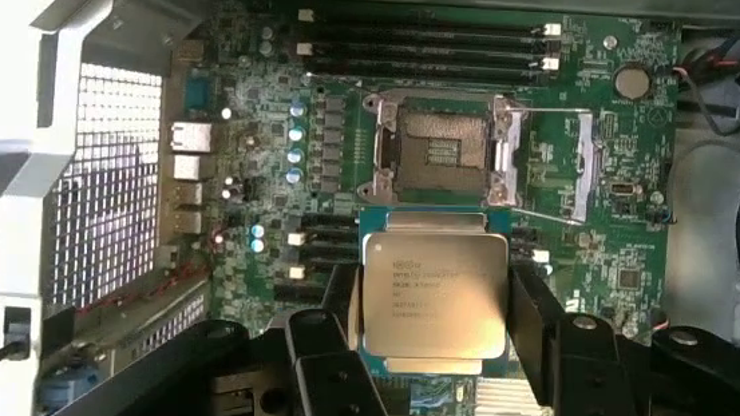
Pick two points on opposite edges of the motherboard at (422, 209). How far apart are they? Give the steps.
Physical size ≈ 30.4 cm
Edges: (166, 194), (667, 225)
Apparent size = √((667 − 166)² + (225 − 194)²) = 502 px
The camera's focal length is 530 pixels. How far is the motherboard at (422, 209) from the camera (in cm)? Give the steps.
Depth = focal length × physical size / apparent size = 530 × 30.4 / 502 = 32.1 cm
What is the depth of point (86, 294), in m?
0.231
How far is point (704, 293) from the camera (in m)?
0.340
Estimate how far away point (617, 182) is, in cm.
32.3
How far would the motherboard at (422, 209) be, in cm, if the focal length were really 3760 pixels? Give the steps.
Depth = focal length × physical size / apparent size = 3760 × 30.4 / 502 = 227.7 cm
